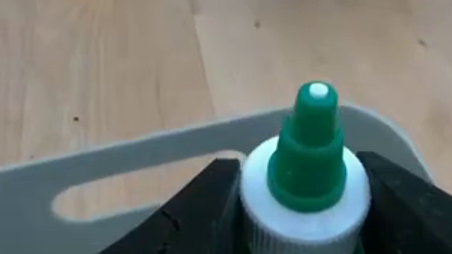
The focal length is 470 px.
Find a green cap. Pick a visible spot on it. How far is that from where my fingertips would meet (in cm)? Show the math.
Where the fingertips would meet: at (298, 169), depth ≈ 10.9 cm
Green cap: at (306, 174), depth ≈ 8.3 cm
Forward = object depth − fingertip depth = 8.3 − 10.9 = -2.6 cm
Right of the fingertips ≈ -0.1 cm
Down from the fingertips ≈ -0.3 cm
Distance = √(forward² + right² + down²) = √((-2.6)² + (-0.1)² + (-0.3)²) = 2.6 cm
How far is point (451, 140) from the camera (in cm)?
23.4
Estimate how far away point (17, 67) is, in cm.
24.8
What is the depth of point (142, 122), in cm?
22.9
